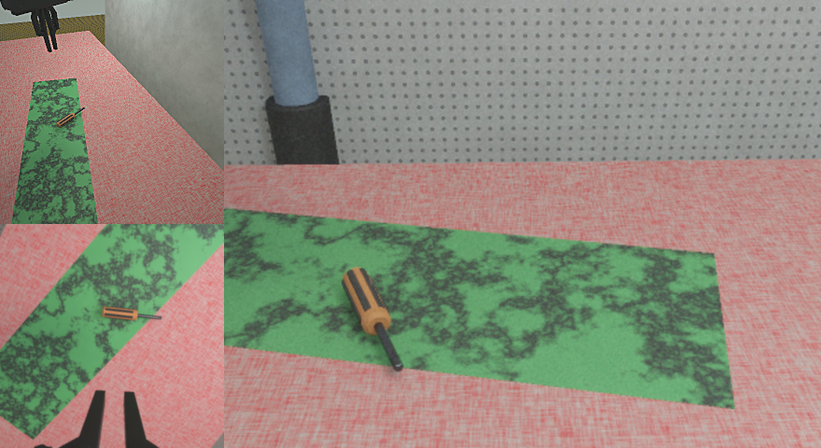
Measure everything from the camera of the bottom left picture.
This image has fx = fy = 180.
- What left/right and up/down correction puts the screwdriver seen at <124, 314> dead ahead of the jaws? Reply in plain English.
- Translate 0.6 in right and 1.1 in up.
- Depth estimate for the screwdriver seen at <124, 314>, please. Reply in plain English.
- Roughly 14.9 in.
